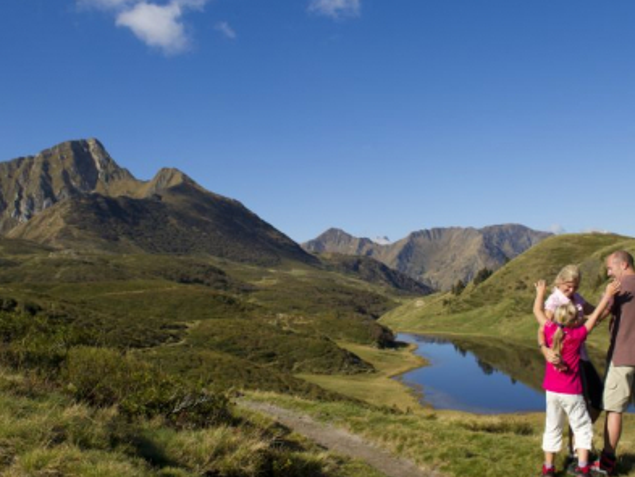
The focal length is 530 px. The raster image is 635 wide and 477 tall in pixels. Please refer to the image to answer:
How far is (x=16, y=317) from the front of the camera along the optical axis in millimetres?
22263

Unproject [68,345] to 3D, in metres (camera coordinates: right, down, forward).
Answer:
(-8.20, 3.50, 17.85)

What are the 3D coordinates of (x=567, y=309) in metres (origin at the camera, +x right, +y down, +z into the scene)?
(4.46, 1.26, 9.53)

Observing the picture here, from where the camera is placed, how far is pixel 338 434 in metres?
19.8

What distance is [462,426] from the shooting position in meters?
21.7

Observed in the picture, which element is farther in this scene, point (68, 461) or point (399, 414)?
point (399, 414)

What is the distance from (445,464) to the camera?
14.4 meters

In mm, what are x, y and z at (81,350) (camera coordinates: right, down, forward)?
(-7094, 3345, 16297)

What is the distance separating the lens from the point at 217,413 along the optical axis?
1408 centimetres

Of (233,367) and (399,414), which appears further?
(233,367)

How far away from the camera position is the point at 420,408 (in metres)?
56.8

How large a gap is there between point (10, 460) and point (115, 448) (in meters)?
1.70

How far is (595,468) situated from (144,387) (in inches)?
411

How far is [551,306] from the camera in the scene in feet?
32.8

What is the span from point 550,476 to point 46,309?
255ft

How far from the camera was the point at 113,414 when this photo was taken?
10940 mm

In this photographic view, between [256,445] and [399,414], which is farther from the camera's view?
[399,414]

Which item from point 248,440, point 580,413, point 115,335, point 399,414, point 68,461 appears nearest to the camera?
point 68,461

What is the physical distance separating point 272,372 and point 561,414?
165 ft

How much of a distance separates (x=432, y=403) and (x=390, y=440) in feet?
159

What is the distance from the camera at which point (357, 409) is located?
2513 centimetres

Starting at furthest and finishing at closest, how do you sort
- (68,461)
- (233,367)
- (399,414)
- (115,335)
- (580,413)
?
(115,335)
(233,367)
(399,414)
(580,413)
(68,461)

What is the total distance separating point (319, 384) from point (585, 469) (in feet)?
199
